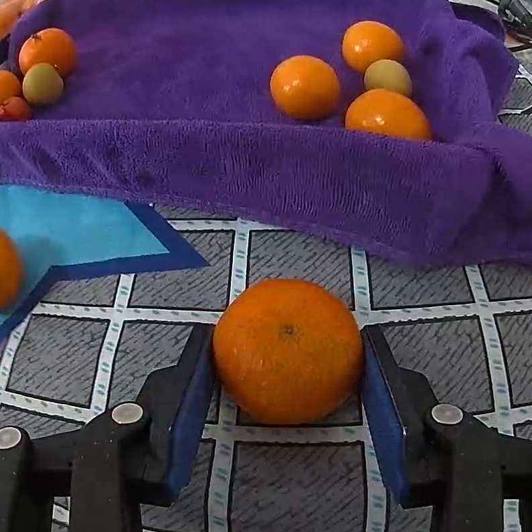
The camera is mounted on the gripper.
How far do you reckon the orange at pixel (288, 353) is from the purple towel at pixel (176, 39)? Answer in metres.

0.246m

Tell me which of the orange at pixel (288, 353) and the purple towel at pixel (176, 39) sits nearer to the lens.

The orange

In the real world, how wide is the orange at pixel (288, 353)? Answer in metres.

0.039m

